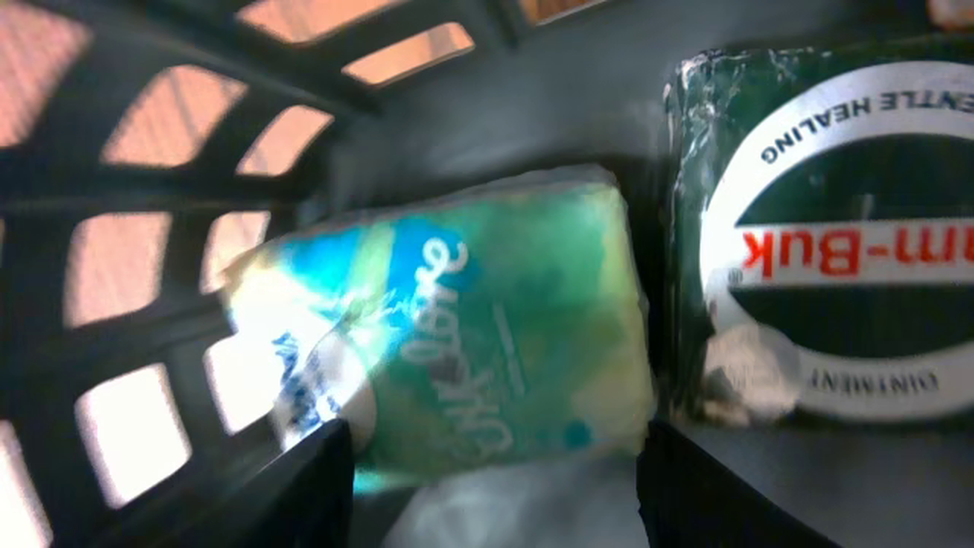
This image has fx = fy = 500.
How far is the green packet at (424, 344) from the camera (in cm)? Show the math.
Real size ~ 7.0 cm
Endpoints: (279, 373), (642, 301)
Size in the image = sqrt((642 - 279)**2 + (373 - 301)**2) = 370 px
Depth = focal length * real size / size in the image = 500 * 7.0 / 370 = 9.5 cm
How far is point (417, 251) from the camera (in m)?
0.088
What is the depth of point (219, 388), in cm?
9.8
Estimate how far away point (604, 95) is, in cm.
9.8
